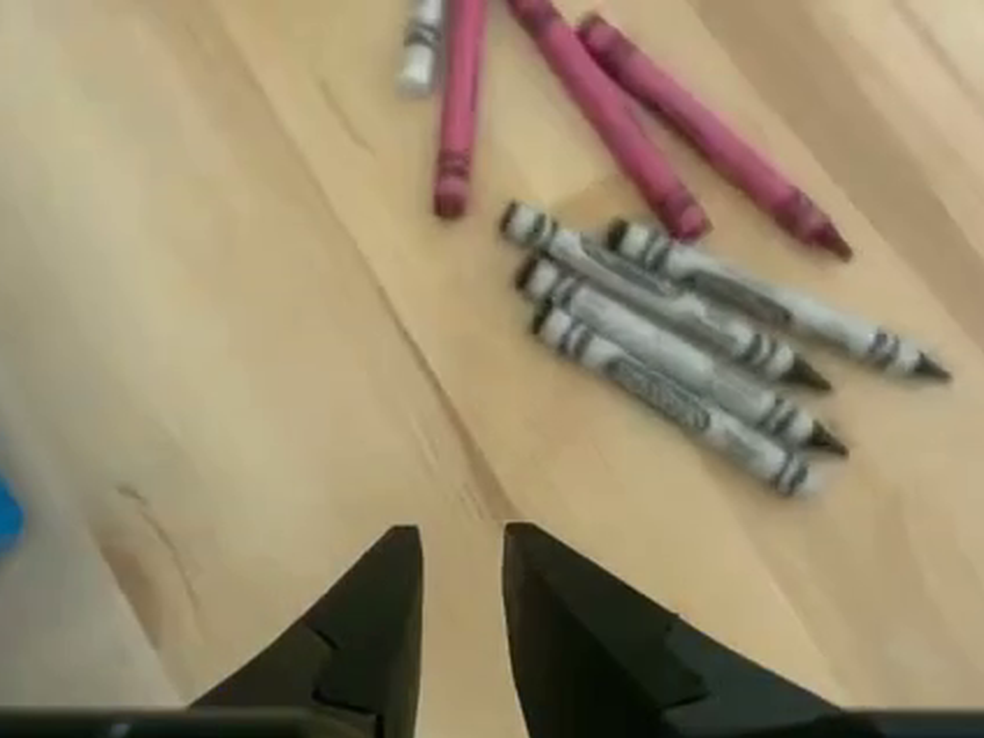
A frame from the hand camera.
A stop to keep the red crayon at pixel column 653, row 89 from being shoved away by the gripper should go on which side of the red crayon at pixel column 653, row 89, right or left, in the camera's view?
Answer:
Right
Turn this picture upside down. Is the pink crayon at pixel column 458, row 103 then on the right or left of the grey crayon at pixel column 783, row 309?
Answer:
Right
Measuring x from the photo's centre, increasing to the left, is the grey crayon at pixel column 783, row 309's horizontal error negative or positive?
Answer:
Negative
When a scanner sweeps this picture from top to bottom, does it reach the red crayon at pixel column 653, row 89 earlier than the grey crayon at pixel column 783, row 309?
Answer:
Yes
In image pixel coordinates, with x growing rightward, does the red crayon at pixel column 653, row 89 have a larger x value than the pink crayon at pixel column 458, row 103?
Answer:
Yes
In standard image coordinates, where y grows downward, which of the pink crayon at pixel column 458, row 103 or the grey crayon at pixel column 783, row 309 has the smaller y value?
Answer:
The pink crayon
